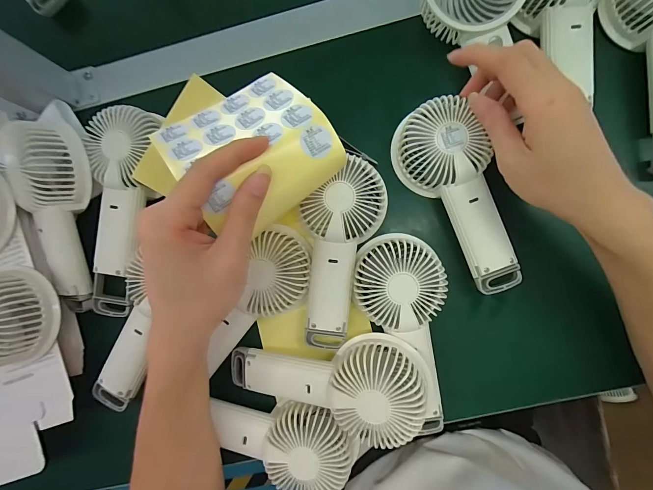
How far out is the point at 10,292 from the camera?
0.872 feet

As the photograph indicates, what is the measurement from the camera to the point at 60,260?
0.973ft

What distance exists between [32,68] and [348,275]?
360 millimetres

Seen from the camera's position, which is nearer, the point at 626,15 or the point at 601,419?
the point at 626,15

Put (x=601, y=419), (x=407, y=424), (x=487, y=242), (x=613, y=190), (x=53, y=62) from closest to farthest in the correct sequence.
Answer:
(x=613, y=190) < (x=407, y=424) < (x=487, y=242) < (x=53, y=62) < (x=601, y=419)

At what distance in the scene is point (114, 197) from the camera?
29.2cm

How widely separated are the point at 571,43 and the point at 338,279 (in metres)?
0.289

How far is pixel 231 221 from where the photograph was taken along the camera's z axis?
0.653ft

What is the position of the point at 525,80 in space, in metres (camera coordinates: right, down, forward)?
(0.134, -0.111, 0.207)

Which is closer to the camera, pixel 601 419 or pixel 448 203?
pixel 448 203

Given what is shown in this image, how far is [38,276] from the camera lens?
10.87 inches

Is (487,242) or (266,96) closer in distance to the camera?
(266,96)

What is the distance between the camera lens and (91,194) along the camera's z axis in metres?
0.293

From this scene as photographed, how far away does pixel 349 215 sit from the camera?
0.272m

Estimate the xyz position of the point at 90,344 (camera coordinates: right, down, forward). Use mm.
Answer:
(-249, 105, 325)

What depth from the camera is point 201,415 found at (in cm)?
25.2

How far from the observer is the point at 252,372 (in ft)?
0.945

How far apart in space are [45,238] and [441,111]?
1.263 feet

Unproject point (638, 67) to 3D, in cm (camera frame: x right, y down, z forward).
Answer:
(28.7, -16.4, 28.3)

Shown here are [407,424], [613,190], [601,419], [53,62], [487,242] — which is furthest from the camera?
[601,419]

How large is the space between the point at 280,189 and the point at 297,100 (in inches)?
2.69

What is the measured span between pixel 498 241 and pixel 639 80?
0.666 ft

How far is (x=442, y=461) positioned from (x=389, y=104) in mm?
378
